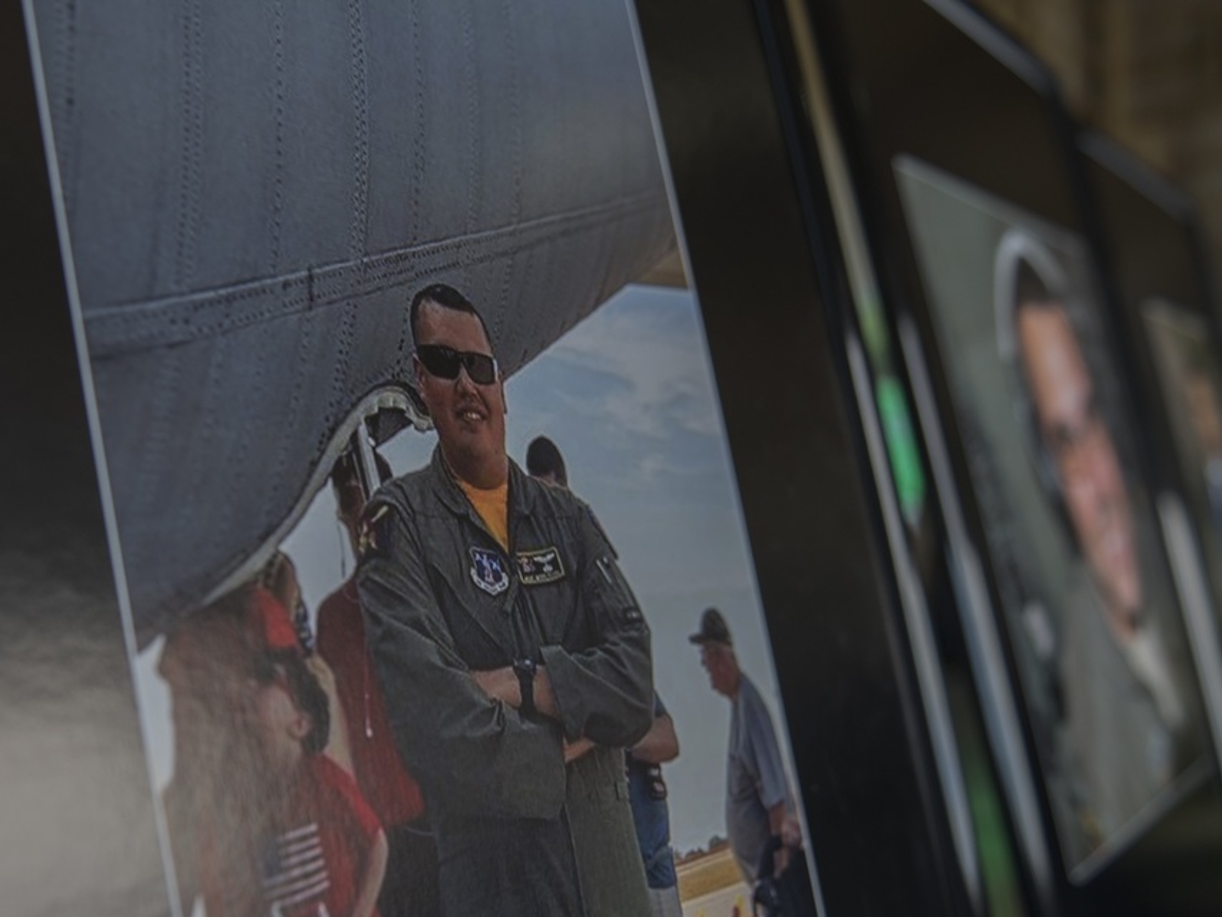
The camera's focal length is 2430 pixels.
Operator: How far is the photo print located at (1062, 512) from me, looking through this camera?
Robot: 5 feet
